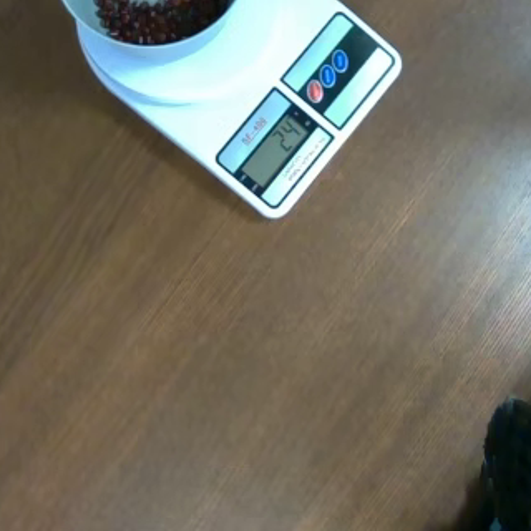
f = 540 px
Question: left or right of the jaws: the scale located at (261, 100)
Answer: right

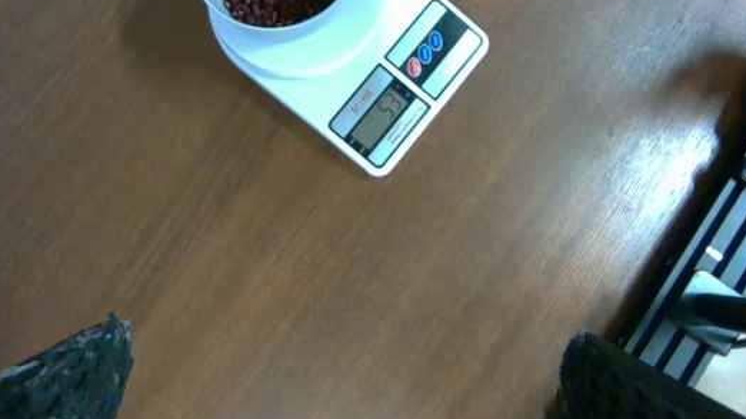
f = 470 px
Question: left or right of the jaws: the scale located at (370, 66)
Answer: right

